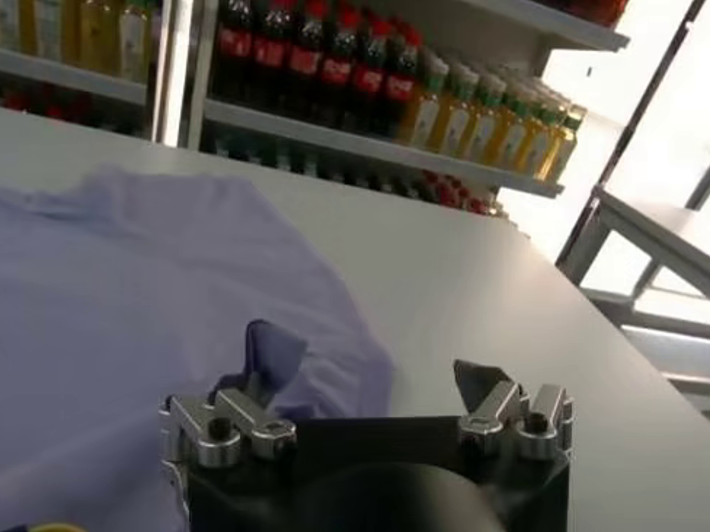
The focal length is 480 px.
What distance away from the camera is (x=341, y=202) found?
0.52 meters

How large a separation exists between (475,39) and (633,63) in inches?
24.04

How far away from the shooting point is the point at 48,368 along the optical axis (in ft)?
0.73

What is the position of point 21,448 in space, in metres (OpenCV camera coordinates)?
(-0.132, 0.072, 0.186)

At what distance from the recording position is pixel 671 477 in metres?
0.29

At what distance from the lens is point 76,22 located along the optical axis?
2.989ft

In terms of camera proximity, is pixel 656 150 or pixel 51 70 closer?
pixel 51 70

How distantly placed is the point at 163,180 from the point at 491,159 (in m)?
0.91

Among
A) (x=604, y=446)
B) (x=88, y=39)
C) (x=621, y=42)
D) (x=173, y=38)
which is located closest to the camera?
(x=604, y=446)

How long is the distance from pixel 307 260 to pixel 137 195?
154mm

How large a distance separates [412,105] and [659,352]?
1857mm

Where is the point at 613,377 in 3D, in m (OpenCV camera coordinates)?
(0.198, 0.085, 0.369)

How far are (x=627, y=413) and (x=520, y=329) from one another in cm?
9.5

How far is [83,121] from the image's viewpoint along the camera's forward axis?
3.499 ft

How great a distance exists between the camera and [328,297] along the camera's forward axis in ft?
1.15

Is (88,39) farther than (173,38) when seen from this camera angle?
Yes

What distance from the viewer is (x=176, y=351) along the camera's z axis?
0.26 meters

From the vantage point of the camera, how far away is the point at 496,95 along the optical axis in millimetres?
1089

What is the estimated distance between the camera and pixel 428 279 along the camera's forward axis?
1.386 feet

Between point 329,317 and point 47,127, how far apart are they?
14.22 inches

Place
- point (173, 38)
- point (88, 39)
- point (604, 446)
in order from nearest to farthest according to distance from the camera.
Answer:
point (604, 446) → point (173, 38) → point (88, 39)

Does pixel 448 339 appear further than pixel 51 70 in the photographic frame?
No

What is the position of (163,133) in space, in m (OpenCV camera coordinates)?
(-0.360, -0.250, 0.902)
